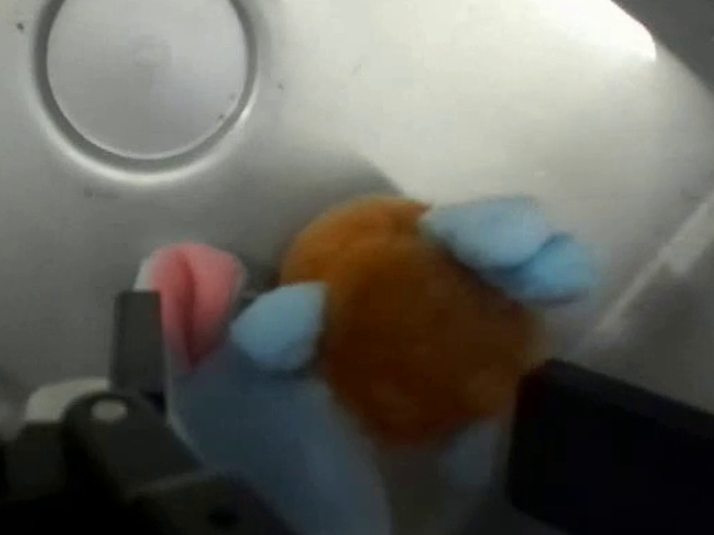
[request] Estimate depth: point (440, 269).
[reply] The depth is 16.2 cm.
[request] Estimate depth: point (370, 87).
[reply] The depth is 19.1 cm.
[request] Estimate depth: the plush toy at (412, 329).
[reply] The depth is 16.1 cm.
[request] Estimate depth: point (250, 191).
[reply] The depth is 19.1 cm.
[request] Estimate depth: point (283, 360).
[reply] The depth is 15.5 cm.
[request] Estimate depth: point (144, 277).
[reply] The depth is 17.2 cm.
